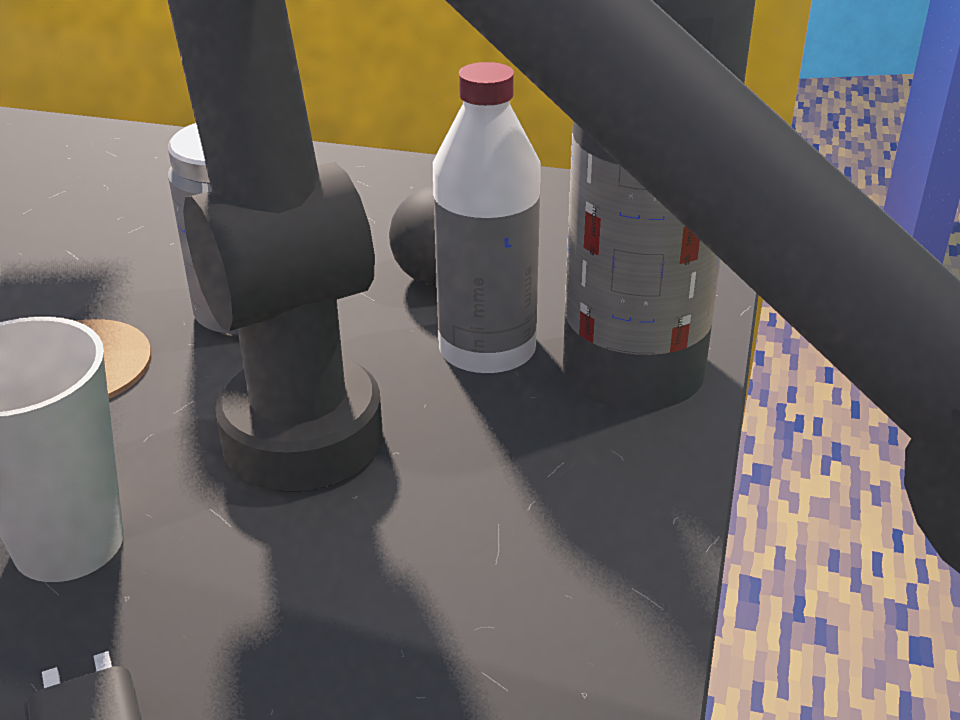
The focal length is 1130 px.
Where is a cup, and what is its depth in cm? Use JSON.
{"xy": [56, 450], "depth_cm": 50.7}
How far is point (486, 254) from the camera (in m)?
0.649
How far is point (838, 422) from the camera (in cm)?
211.9
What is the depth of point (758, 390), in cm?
220.1
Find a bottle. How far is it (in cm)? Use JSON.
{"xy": [486, 228], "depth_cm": 63.9}
